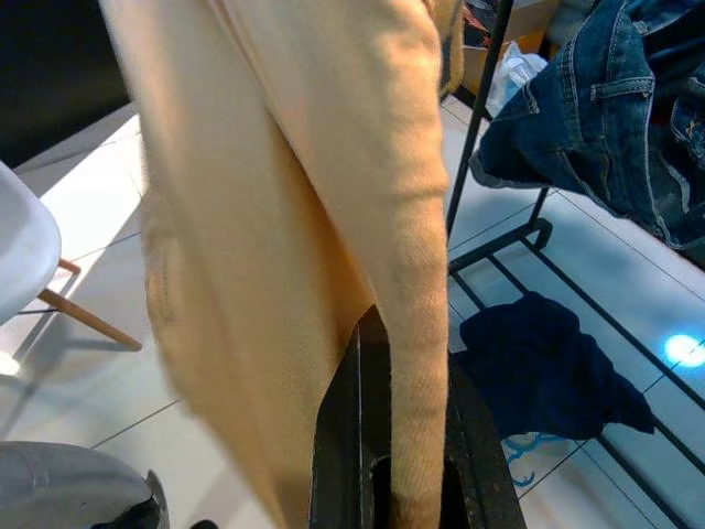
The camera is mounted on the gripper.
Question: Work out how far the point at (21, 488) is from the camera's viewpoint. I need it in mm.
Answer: 371 millimeters

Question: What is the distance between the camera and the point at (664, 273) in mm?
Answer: 1001 millimeters

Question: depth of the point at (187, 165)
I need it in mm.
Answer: 117 millimeters

